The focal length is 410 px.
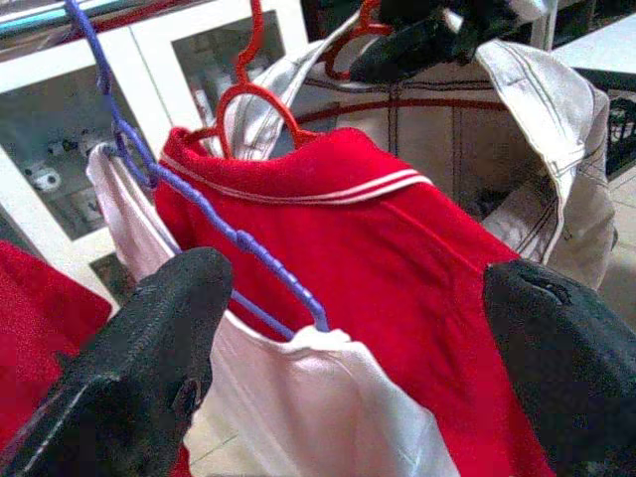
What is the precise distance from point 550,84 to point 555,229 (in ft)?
0.340

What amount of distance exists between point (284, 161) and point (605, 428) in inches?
8.15

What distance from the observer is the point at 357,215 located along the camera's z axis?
0.748ft

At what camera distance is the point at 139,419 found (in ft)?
0.201

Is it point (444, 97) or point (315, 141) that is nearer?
point (315, 141)

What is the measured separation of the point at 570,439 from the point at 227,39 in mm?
981

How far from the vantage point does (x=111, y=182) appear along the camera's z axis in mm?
275

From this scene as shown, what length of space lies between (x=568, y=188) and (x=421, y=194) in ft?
0.435

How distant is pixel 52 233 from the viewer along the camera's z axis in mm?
849

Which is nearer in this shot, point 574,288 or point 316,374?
point 574,288

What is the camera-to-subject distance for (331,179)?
0.741 ft

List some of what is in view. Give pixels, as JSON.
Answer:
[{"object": "purple hanger", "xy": [215, 220]}]

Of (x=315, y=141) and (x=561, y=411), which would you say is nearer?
(x=561, y=411)

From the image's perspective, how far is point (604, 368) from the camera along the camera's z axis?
0.201 feet

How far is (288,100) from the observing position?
29.8cm

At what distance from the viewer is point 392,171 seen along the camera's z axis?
0.687ft

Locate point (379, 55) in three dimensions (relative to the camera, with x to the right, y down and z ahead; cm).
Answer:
(3.9, -13.0, 27.6)

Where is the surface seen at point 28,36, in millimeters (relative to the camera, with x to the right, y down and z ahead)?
(-140, -98, 187)
